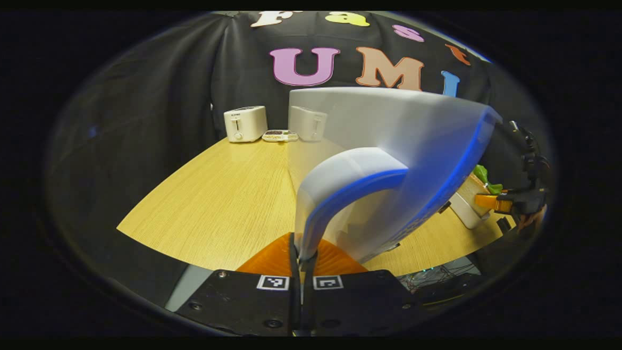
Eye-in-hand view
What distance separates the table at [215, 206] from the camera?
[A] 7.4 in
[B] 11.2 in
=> [B]
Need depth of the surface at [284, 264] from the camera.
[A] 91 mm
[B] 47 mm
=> [A]
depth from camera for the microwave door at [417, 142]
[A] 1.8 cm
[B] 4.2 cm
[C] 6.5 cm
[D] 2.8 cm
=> [C]
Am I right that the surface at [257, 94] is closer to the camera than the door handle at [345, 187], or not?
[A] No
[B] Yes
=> [A]
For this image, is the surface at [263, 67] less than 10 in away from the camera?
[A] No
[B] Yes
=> [A]
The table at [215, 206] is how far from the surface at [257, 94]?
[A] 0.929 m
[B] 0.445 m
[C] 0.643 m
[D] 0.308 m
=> [C]
